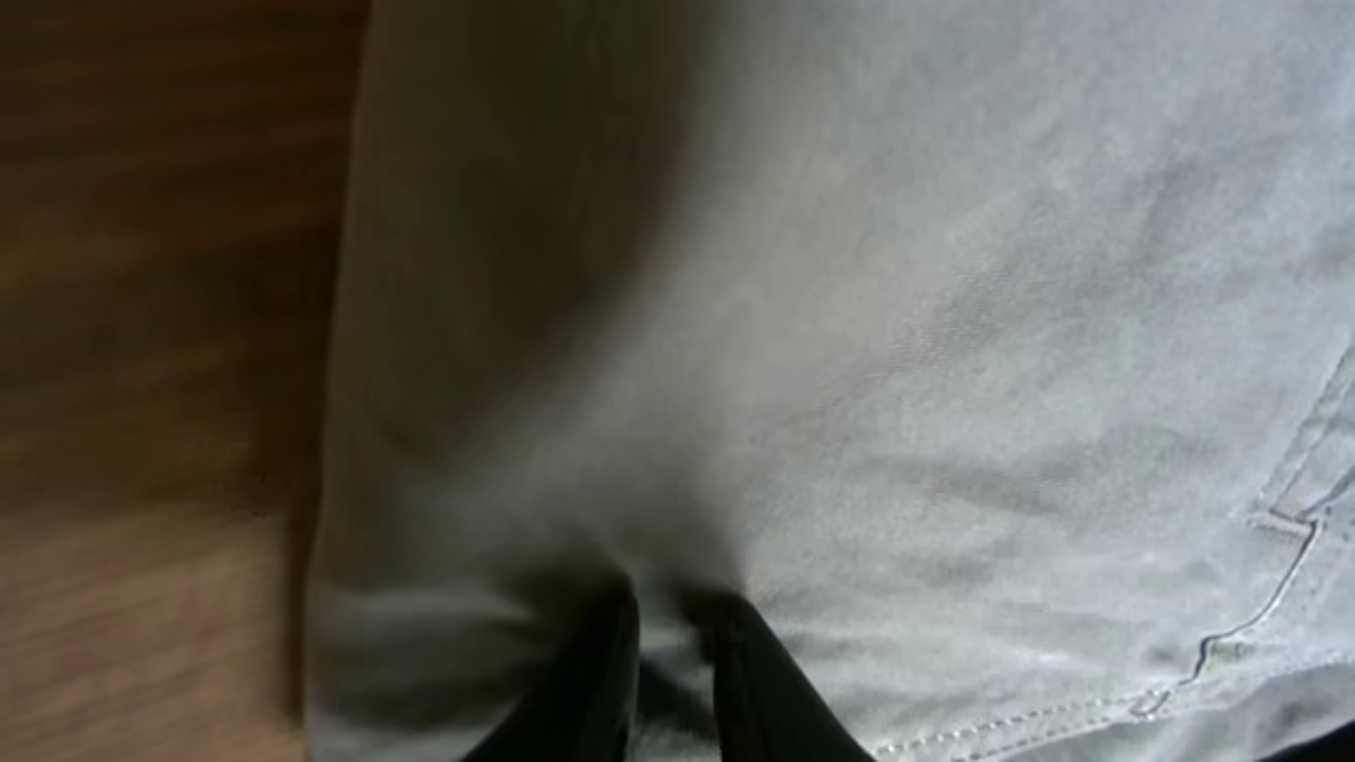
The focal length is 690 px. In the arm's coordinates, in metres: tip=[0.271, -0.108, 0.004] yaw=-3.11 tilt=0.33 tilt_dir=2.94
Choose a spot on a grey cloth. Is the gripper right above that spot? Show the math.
Grey cloth: at (843, 320)
Spot straight below the gripper: (646, 562)
Gap right in the picture ≈ 0.030 m
Gap up in the picture ≈ 0.036 m
Picture right, in the arm's axes = (cos(yaw), sin(yaw)) = (cos(-3.11), sin(-3.11)) = (-1.000, -0.032)
Picture up, in the arm's axes = (-sin(yaw), cos(yaw)) = (0.032, -1.000)
Move = gap right × picture right + gap up × picture up = 0.030 × (-1.000, -0.032) + 0.036 × (0.032, -1.000) = (-0.029, -0.037) m
Target = tip + move = (0.271, -0.108) + (-0.029, -0.037) = (0.242, -0.145) m
Length of the move = √((-0.029)² + (-0.037)²) = 0.047 m
Lined up (within 0.02 m)? 0.047 ≥ 0.02, so no
